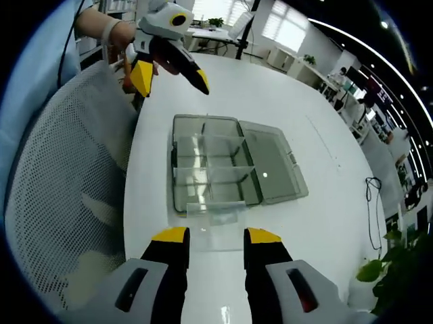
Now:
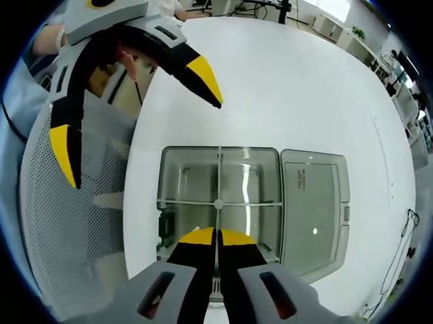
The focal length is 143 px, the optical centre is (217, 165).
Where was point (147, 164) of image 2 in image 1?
[151, 137]
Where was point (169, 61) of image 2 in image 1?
[186, 72]
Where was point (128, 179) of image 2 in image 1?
[134, 147]
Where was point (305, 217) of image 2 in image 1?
[262, 156]
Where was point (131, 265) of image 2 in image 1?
[129, 220]
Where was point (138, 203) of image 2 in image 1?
[143, 161]
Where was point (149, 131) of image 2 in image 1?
[150, 119]
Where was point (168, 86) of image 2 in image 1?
[161, 96]
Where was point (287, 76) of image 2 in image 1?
[238, 95]
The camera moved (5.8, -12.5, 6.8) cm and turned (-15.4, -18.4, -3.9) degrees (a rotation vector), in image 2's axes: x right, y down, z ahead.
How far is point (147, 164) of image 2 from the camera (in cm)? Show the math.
Match in image 1: (151, 137)
Lens distortion: too large to triangulate
Depth by eye ≈ 18.1 cm
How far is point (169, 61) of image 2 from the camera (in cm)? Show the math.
Match in image 1: (186, 72)
Lens distortion: too large to triangulate
Depth by eye ≈ 9.1 cm
